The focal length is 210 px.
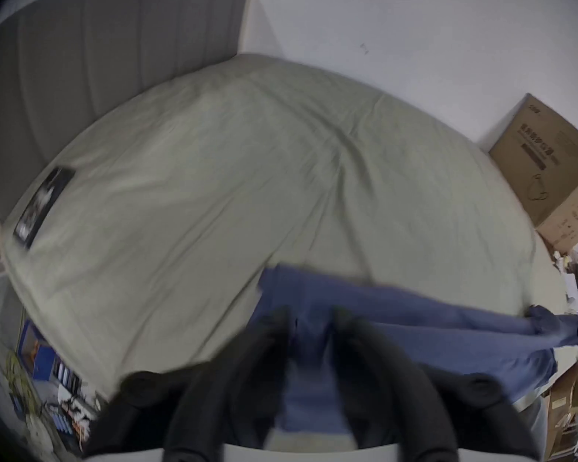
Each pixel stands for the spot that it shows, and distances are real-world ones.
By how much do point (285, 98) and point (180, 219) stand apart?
0.407 m

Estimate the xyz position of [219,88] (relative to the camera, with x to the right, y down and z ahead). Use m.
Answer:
(-0.186, -0.355, 0.436)

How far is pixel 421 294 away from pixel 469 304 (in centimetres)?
10.1

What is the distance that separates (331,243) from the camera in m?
0.240

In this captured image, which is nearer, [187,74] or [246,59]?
[187,74]

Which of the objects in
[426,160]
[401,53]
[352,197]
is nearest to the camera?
[352,197]

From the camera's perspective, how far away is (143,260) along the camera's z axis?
0.184 metres

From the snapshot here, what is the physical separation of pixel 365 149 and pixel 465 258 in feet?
0.925

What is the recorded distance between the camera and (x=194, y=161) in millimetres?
275

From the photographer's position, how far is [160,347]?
14.4cm

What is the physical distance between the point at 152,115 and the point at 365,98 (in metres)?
0.651

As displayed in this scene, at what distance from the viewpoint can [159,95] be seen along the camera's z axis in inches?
15.24

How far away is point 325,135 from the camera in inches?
14.85

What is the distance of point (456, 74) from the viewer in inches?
22.99

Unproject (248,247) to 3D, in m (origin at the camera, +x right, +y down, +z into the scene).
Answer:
(-0.043, 0.017, 0.218)

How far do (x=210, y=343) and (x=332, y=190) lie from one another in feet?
0.792

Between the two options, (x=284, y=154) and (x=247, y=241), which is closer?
(x=247, y=241)

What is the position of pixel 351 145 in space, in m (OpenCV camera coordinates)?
(0.120, -0.169, 0.377)

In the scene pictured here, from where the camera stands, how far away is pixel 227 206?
0.795ft

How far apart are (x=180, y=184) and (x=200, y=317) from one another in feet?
0.556

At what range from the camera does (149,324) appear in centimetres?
15.3

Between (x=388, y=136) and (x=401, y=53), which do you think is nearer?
(x=388, y=136)

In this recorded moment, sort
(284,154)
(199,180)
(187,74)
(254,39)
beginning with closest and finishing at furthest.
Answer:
1. (199,180)
2. (284,154)
3. (187,74)
4. (254,39)
